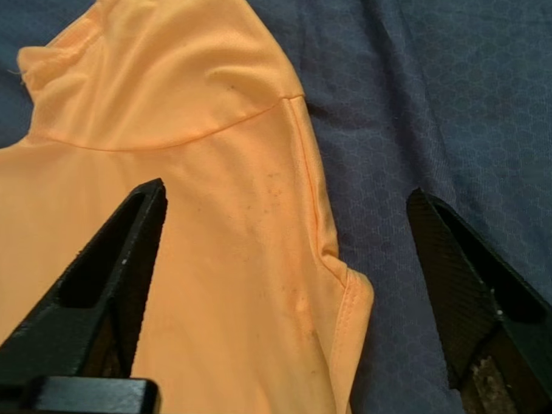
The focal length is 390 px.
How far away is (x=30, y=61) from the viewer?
26.7 cm

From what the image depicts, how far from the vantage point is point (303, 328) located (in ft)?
0.67

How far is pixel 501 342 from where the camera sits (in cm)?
7.8

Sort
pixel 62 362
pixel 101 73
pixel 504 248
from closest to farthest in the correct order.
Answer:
pixel 62 362 < pixel 504 248 < pixel 101 73

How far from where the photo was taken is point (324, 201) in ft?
0.63

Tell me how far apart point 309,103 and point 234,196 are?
2.63 inches

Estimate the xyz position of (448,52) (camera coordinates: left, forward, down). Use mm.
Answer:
(-86, 201, -78)

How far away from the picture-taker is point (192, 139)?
23.4 cm

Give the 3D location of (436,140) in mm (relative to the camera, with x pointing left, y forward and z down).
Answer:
(-72, 180, -30)

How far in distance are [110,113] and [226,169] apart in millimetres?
94

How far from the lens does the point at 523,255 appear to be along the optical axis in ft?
0.59

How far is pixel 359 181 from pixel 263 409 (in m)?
0.13

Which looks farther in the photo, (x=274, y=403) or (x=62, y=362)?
(x=274, y=403)

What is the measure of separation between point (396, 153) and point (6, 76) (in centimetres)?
29.4

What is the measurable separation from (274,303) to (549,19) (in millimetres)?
190

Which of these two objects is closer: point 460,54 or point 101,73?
point 460,54

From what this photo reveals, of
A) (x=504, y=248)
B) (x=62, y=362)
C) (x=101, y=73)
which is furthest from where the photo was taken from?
(x=101, y=73)

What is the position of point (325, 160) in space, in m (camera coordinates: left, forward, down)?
(-0.026, 0.213, -0.025)

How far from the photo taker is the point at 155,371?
238mm

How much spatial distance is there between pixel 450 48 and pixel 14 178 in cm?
29.8

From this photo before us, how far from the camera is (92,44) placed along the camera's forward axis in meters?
0.27

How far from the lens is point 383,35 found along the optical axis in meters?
0.20

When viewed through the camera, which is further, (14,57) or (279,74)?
(14,57)
